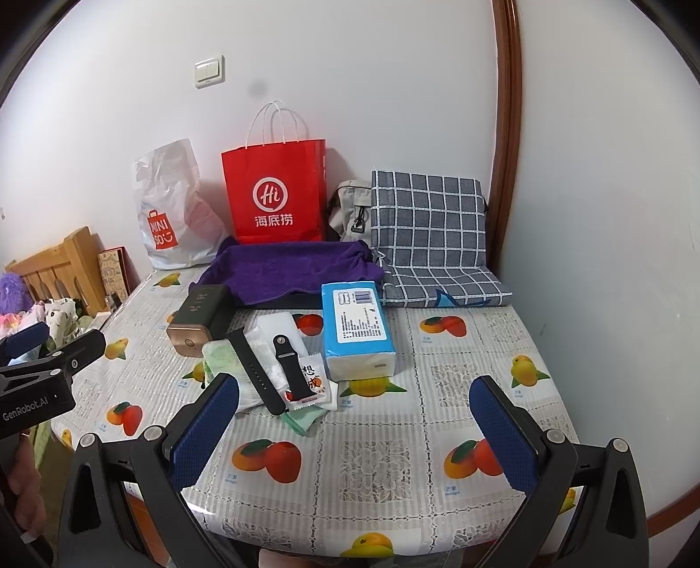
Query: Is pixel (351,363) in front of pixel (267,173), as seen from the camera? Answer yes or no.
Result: yes
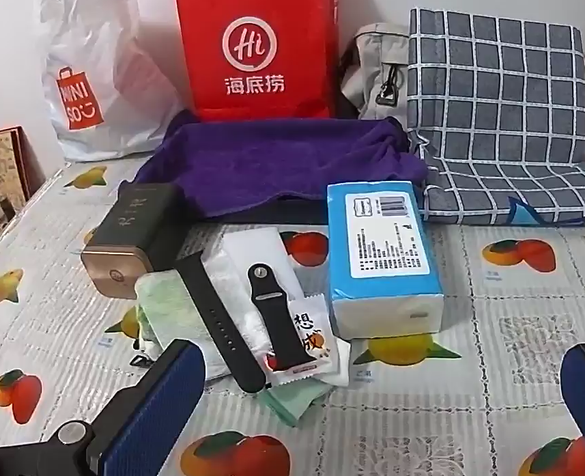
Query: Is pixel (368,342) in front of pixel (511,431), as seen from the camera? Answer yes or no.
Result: no
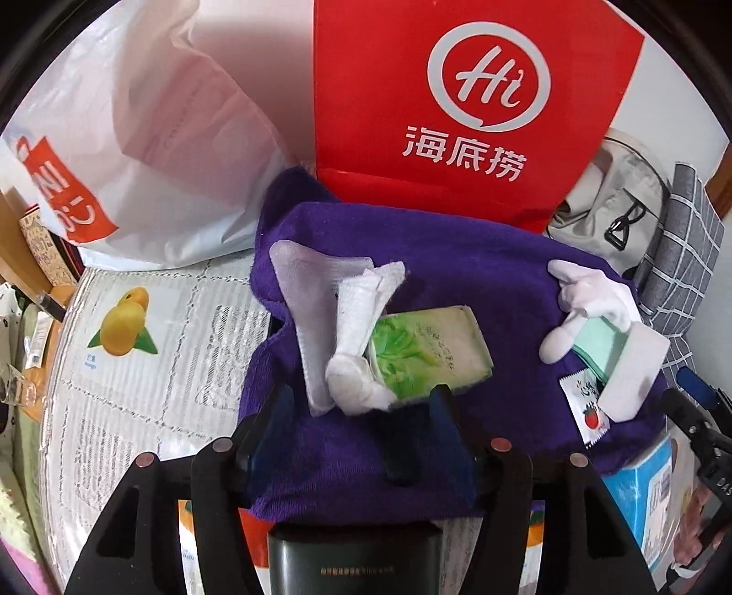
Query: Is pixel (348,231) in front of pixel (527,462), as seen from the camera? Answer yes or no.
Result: no
